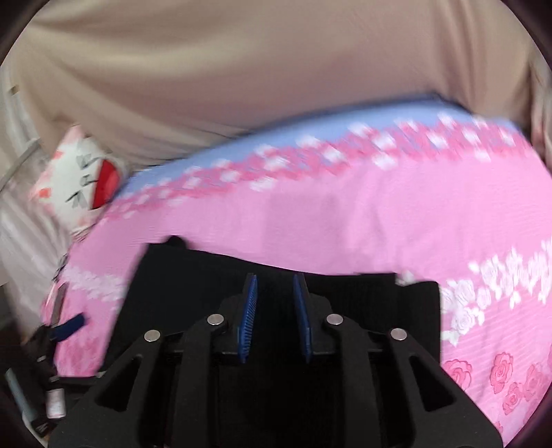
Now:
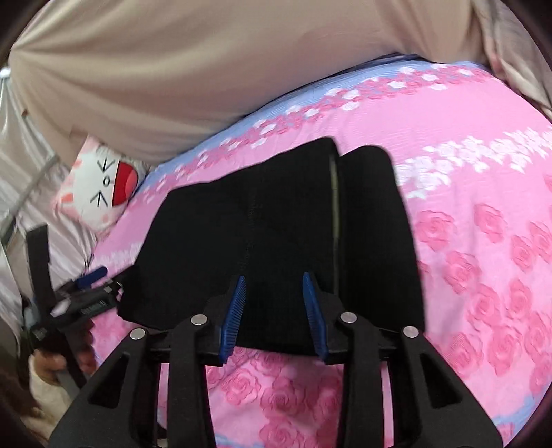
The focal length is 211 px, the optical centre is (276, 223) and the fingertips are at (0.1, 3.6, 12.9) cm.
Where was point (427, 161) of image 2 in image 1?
[470, 288]
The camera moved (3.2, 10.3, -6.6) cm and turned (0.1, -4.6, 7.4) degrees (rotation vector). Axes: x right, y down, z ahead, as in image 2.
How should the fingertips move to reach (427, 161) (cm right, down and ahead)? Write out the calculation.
In image 1: (470, 288)
Lens distortion: too large to triangulate
Estimated depth ≈ 17.7 cm
Right of the camera ≈ 16.4 cm
Down from the camera ≈ -6.7 cm
Offset = (right, down, depth) − fingertips = (16.4, -6.7, 17.7) − (0.1, 3.6, 12.9) = (16.3, -10.3, 4.8) cm
If I closed now, would that point be between the fingertips? no
